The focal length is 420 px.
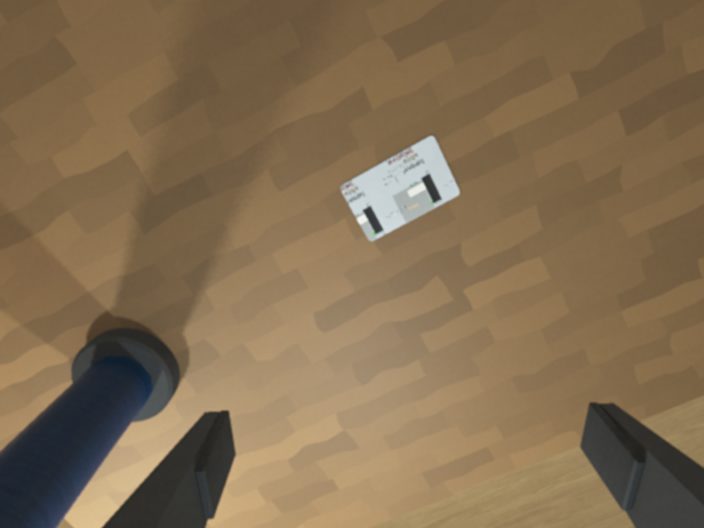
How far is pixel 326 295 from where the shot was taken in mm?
373

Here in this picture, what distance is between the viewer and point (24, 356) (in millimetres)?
390

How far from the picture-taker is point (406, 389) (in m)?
0.404

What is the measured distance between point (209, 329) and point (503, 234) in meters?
0.276

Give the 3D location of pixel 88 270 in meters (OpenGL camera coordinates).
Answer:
(-0.229, -0.006, -0.364)

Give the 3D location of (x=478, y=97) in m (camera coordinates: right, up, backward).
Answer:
(0.098, 0.129, -0.323)

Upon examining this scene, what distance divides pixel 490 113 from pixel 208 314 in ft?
0.968

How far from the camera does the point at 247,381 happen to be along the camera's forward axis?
0.400 m

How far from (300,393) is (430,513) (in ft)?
3.782

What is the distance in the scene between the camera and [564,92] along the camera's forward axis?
0.322 m

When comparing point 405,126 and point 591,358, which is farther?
point 591,358

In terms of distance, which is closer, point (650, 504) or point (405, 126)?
point (650, 504)

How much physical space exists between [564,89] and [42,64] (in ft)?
1.299

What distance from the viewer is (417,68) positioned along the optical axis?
31.6 cm

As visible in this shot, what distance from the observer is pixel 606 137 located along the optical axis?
1.091ft

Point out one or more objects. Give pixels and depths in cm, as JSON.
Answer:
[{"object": "card", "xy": [400, 189], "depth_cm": 34.4}]

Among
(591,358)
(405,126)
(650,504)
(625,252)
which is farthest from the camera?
(591,358)

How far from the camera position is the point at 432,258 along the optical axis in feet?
1.192
